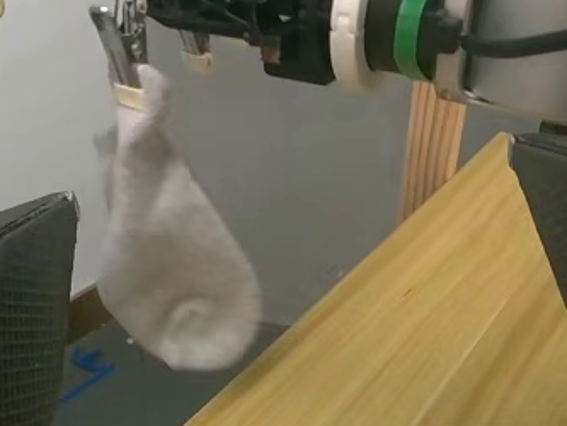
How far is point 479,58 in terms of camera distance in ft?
0.732

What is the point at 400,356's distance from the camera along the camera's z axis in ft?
1.491

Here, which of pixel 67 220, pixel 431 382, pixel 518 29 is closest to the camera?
pixel 67 220

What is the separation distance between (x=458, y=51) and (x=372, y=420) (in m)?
0.260

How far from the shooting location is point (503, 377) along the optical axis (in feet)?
1.446

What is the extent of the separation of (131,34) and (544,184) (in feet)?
0.627

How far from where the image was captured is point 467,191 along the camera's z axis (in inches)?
23.76

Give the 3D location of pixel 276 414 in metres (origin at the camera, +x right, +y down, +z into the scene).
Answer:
(-0.005, 0.119, 0.416)

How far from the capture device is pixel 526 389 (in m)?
0.435

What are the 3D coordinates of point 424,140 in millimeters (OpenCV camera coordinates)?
(125, -66, 604)

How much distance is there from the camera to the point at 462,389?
432 mm

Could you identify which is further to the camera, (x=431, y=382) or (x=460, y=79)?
(x=431, y=382)

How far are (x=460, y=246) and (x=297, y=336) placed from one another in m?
0.163

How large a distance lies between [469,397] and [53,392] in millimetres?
374

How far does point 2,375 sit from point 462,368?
0.405 metres

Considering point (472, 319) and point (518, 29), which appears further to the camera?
point (472, 319)

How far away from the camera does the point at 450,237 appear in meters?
0.550

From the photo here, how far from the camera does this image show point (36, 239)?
90mm

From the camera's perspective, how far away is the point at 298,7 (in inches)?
9.78

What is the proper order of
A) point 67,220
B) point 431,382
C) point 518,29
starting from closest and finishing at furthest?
point 67,220, point 518,29, point 431,382

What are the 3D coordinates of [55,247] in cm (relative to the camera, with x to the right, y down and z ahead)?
(-3.3, 0.5, 9.7)

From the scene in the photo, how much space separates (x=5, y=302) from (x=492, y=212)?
0.543 metres

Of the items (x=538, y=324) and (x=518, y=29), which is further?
(x=538, y=324)
